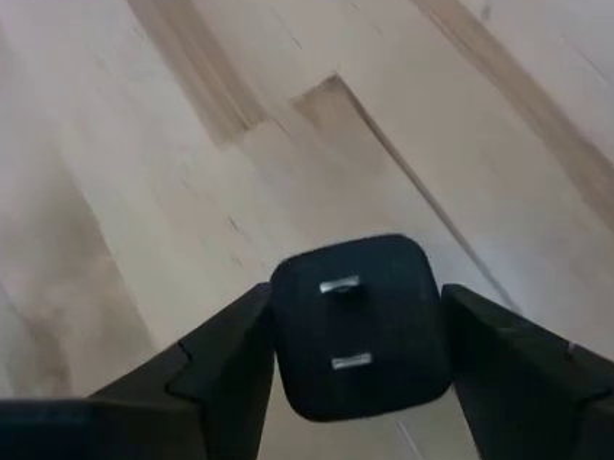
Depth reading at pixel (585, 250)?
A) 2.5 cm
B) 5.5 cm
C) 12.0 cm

C)

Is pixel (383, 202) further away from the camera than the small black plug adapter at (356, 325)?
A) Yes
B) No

A)

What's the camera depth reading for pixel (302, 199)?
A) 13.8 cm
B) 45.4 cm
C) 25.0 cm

A)

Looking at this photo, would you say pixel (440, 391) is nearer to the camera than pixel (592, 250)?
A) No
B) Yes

B)

